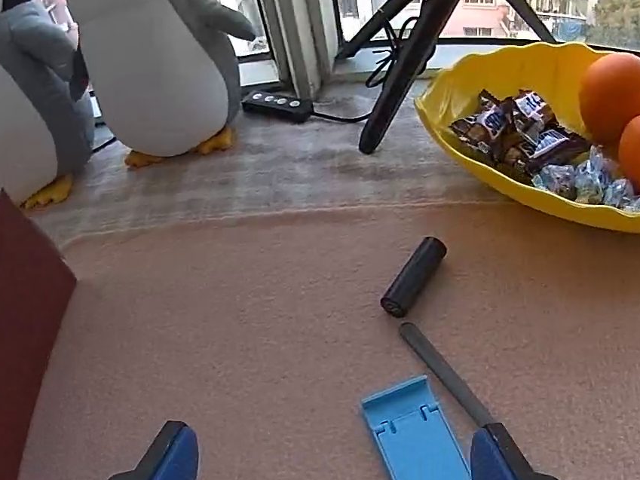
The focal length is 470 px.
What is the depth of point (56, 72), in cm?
31.2
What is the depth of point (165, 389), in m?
0.257
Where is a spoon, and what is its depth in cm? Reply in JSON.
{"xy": [444, 379], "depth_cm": 23.4}
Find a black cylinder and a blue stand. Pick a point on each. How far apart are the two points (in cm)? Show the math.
Black cylinder: at (414, 277), depth: about 26.0 cm
Blue stand: at (421, 466), depth: about 21.1 cm
Gap in the image plane: about 9.3 cm
Depth gap = 26.0 - 21.1 = 4.9 cm
Straight-line distance = sqrt(gap in the image plane^2 + depth gap^2) = sqrt(9.3^2 + 4.9^2) = 10.5 cm
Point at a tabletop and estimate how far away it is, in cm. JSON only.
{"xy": [255, 356], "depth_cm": 26.1}
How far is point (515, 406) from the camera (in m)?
0.224
